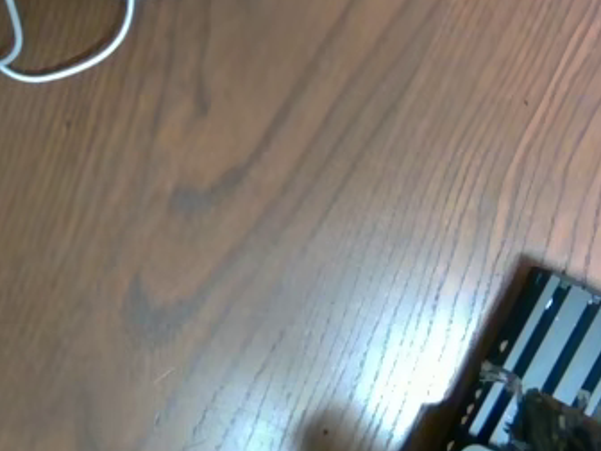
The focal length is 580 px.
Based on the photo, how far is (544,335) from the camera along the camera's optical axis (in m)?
0.352

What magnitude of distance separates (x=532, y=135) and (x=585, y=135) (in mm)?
31

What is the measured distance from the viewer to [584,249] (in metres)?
0.369

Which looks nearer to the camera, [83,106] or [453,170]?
[83,106]

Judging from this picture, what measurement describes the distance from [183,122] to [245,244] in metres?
0.078

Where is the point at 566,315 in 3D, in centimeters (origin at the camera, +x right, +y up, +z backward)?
(14.8, -5.1, -35.3)

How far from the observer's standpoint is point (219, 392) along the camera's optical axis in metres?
0.340

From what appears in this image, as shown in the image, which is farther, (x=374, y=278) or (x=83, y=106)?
(x=374, y=278)

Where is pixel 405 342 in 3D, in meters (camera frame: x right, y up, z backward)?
(0.060, -0.070, -0.356)

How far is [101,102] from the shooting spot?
316 millimetres

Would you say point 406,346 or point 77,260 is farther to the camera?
point 406,346

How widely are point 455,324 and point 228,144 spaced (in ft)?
0.561

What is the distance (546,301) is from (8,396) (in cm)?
31.7

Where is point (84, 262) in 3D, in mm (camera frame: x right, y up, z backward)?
(-125, -21, -321)

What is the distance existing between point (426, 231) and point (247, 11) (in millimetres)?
161

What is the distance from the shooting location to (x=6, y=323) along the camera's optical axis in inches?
12.45

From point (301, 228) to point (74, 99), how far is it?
149mm

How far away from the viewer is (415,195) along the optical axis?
35.0cm

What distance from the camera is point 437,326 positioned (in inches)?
14.11

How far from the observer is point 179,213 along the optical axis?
328 millimetres

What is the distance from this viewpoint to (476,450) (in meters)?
0.340
